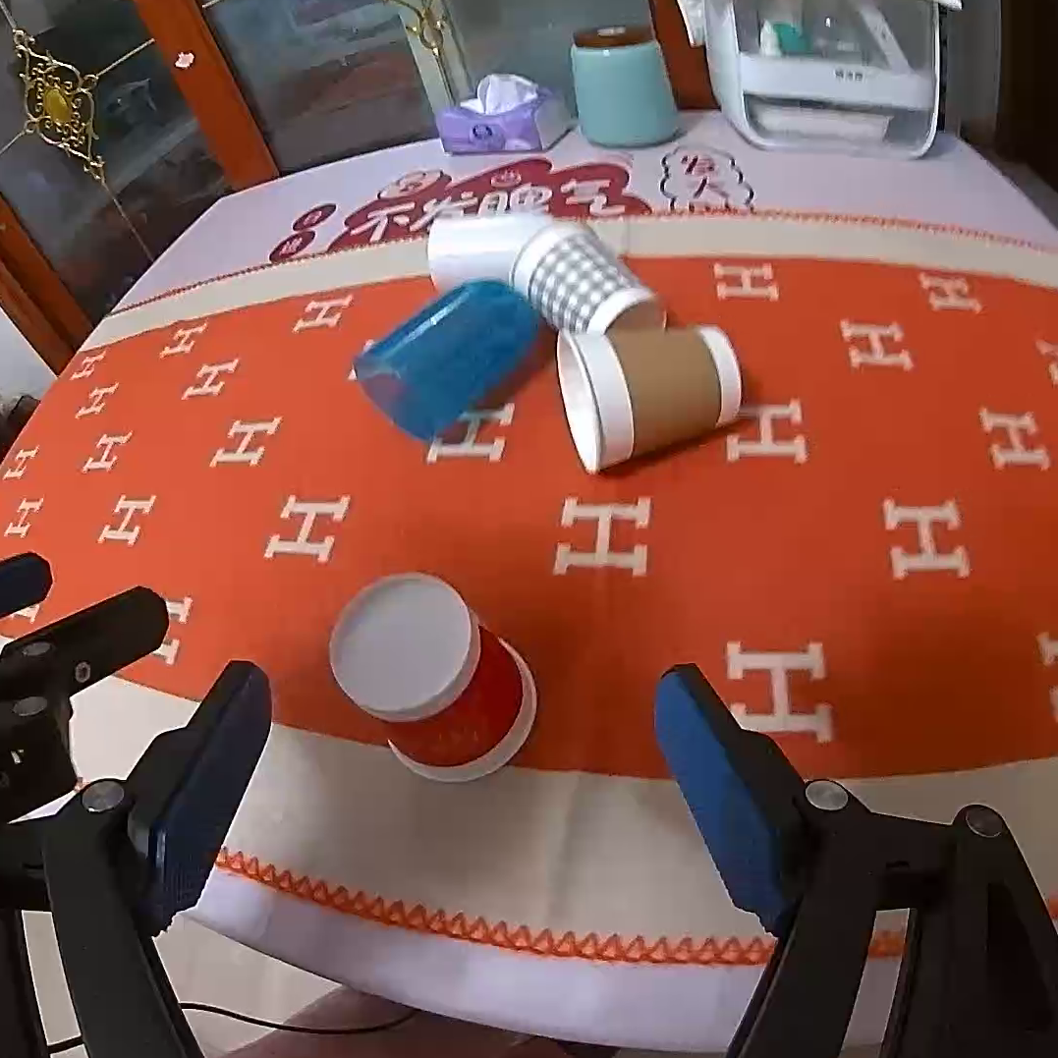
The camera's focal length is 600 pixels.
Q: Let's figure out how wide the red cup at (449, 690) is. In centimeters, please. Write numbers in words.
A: Five centimetres
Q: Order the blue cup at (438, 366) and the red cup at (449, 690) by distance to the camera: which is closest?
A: The red cup
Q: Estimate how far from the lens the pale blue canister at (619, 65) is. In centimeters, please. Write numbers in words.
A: Fifty-five centimetres
